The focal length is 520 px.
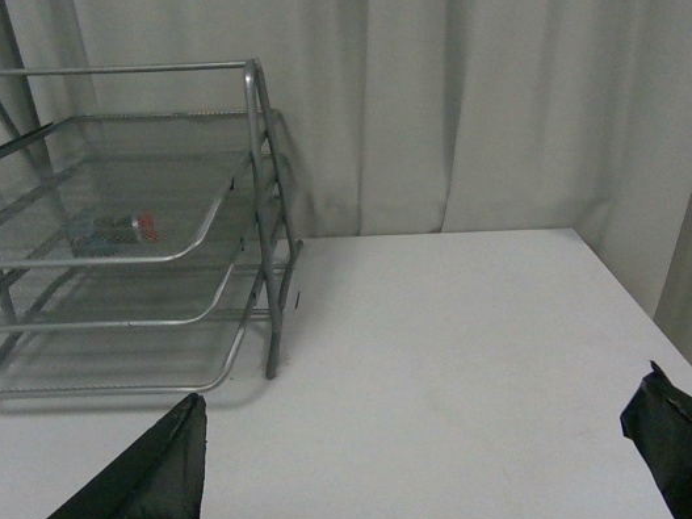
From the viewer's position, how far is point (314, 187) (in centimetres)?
72.0

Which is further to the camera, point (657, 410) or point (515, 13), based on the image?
point (515, 13)

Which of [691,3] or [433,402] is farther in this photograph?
[691,3]

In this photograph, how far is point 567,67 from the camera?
636 mm

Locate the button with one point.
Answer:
(113, 229)

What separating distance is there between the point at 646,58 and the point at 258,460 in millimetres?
621

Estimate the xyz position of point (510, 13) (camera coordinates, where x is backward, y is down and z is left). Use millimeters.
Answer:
(-601, -281, -188)

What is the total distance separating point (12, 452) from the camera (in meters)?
0.433

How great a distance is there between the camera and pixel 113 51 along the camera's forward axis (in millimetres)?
622

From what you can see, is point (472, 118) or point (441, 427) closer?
point (441, 427)

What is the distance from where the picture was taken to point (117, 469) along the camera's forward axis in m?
0.076

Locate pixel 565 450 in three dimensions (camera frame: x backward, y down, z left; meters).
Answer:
(-0.410, 0.153, -0.177)

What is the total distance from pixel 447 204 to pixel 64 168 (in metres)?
0.482

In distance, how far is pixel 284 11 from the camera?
601 mm

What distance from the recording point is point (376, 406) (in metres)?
0.463

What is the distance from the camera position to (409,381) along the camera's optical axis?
1.604 feet

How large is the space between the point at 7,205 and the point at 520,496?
1.742 ft

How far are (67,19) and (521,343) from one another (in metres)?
0.621
